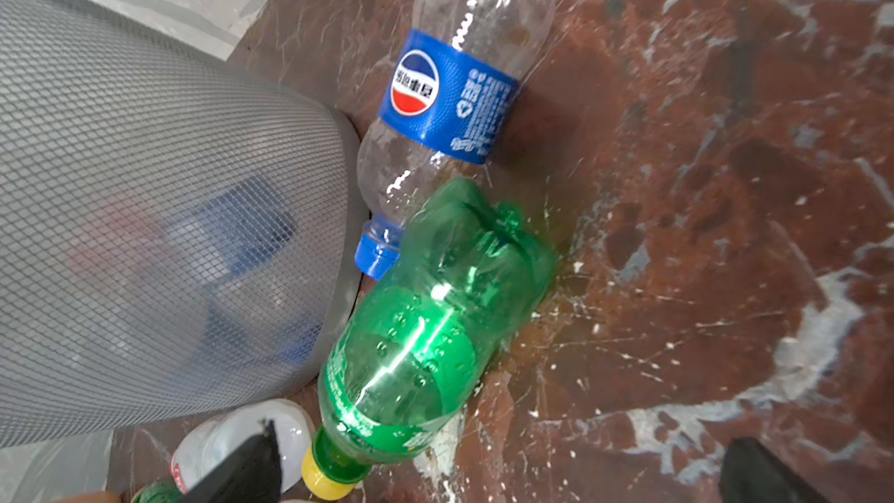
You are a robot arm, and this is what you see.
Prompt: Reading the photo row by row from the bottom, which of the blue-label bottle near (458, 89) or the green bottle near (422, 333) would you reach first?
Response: The green bottle

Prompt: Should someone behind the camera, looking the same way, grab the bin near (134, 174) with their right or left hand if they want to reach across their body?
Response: Right

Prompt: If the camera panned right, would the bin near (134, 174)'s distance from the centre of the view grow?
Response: Yes

